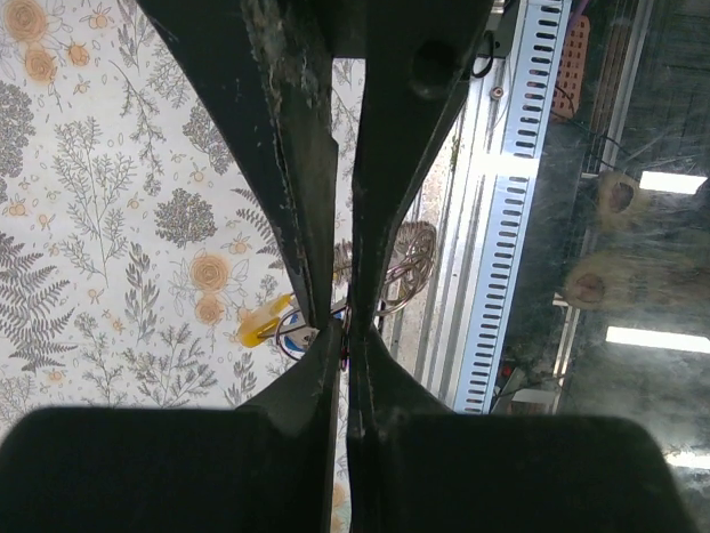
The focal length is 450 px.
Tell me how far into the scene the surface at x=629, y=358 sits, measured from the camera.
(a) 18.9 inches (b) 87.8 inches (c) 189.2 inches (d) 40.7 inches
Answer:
(a)
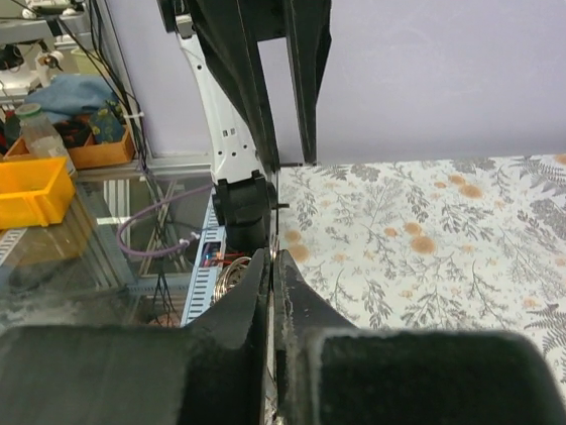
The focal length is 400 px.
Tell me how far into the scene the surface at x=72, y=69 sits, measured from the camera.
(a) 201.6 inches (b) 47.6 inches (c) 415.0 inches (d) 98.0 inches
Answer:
(b)
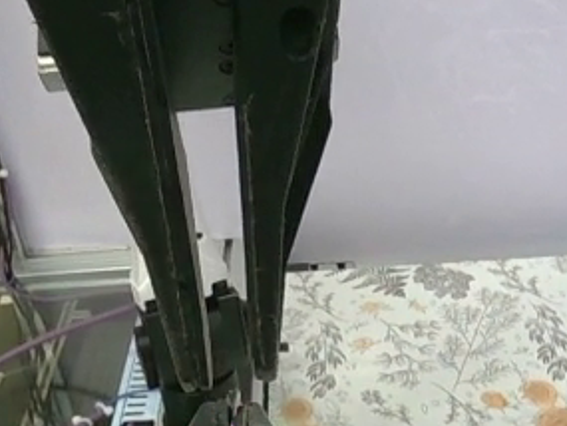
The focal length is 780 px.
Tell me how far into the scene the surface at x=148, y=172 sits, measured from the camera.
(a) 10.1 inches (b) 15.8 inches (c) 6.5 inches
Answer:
(c)
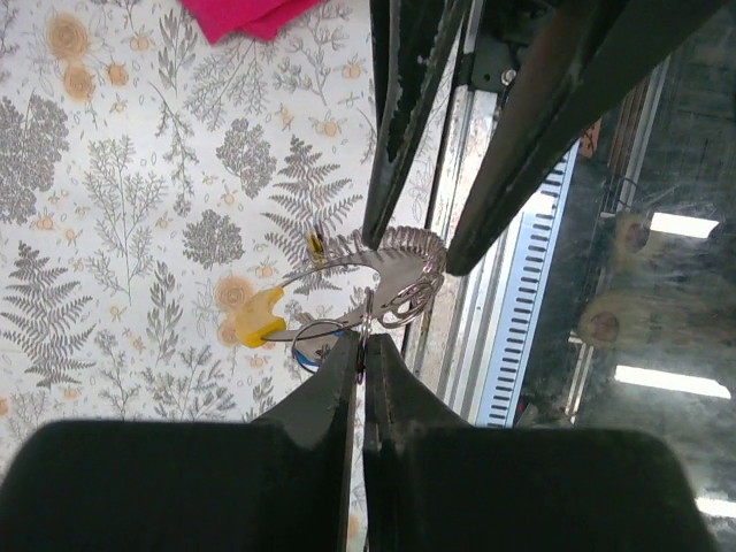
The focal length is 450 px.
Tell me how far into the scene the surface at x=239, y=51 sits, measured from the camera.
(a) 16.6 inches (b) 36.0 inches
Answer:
(a)
